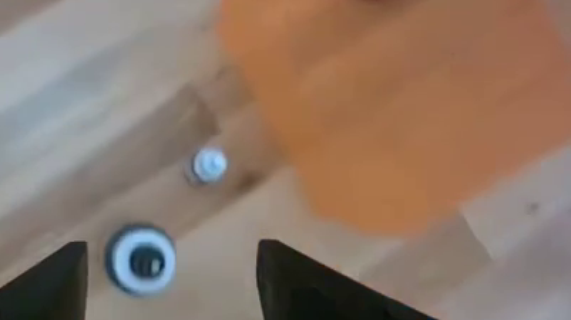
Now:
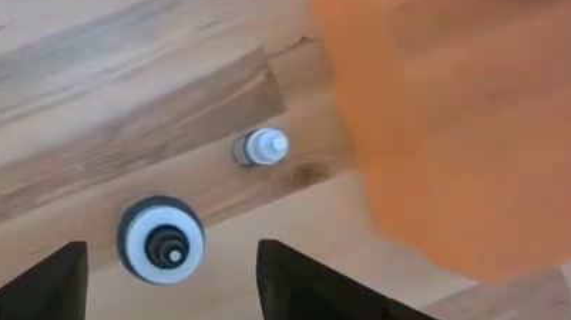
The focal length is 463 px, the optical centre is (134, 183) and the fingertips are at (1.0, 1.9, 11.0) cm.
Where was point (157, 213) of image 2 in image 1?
[134, 237]
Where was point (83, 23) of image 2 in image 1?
[36, 91]
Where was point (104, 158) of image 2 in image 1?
[78, 201]
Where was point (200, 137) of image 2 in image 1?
[154, 167]
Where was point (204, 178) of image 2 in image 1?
[165, 201]
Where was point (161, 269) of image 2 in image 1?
[145, 282]
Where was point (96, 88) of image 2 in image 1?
[58, 144]
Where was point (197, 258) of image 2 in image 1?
[171, 267]
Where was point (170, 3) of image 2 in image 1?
[107, 61]
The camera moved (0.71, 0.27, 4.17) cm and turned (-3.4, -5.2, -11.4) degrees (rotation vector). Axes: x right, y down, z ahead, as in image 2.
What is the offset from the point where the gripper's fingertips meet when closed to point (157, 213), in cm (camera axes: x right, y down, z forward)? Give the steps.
In image 1: (134, 237)
Lens distortion: small
With the camera's turn undone = (134, 237) rotated by (3.4, 5.2, 11.4) degrees = (168, 213)
Parallax in x = 168 − 157 = 11 px
Pixels from centre = 168 − 134 = 34 px
Depth = (focal length × move right − pixels from centre × move ahead) / parallax = (463 × 0.71 − 34 × 4.17) / 11 = (328.73 − 141.78) / 11 = 186.95 / 11 = 17.0 cm
Right of the camera = (x − centre x) × depth / focal length = (157 − 134) × 17.0 / 463 = 0.8 cm
Down from the camera = (y − centre y) × depth / focal length = (213 − 183) × 17.0 / 463 = 1.1 cm
From the fingertips = (right, down, depth) − fingertips = (0.8, 1.1, 17.0) − (1.0, 1.9, 11.0) = (-0.2, -0.8, 6.0) cm
Is that point where the fingertips would close? no
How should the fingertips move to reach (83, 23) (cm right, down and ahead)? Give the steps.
In image 1: (36, 91)
Lens distortion: small
With the camera's turn undone = (36, 91) rotated by (3.4, 5.2, 11.4) degrees = (101, 50)
Parallax in y = 50 − 23 = 27 px
Pixels from centre = 50 − 183 = -133 px
Depth = (focal length × move down − pixels from centre × move ahead) / parallax = (463 × 0.27 − (-133) × 4.17) / 27 = (125.01 − (-554.61)) / 27 = 679.62 / 27 = 25.2 cm
Right of the camera = (x − centre x) × depth / focal length = (83 − 134) × 25.2 / 463 = -2.8 cm
Down from the camera = (y − centre y) × depth / focal length = (23 − 183) × 25.2 / 463 = -8.7 cm
From the fingertips = (right, down, depth) − fingertips = (-2.8, -8.7, 25.2) − (1.0, 1.9, 11.0) = (-3.8, -10.6, 14.2) cm
Is that point where the fingertips would close? no
